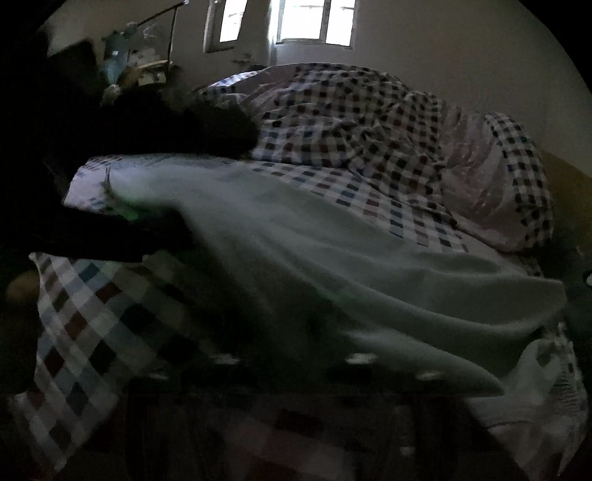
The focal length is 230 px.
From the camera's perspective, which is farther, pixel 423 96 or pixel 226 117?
pixel 423 96

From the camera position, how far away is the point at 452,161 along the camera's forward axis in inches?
19.51

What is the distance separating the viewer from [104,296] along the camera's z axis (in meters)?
0.161

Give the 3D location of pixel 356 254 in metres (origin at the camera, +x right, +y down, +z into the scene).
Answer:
(0.071, -0.003, 0.241)

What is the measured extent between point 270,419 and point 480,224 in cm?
59.6

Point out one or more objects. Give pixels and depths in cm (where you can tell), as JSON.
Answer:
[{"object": "window", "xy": [315, 22]}, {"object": "crumpled checked duvet", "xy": [370, 118], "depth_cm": 58.5}, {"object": "checked bedsheet", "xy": [92, 333]}, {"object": "pillow", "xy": [499, 184]}, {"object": "pale green garment", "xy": [352, 266], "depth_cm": 22.1}]

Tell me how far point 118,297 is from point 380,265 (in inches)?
10.24

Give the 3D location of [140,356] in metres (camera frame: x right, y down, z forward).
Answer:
(-0.113, 0.074, 0.131)

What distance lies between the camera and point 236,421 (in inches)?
4.42

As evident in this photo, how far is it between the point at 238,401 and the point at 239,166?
46.8 centimetres

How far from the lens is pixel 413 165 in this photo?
0.490 metres

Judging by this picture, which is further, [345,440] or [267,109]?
[267,109]

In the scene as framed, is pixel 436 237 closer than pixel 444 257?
No

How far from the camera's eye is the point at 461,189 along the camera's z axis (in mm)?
451

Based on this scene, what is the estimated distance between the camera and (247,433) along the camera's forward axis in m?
0.107

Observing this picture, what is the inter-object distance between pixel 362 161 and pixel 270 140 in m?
0.243

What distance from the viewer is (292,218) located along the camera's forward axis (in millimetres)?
294

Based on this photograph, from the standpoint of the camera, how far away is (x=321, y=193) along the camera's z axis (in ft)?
1.305
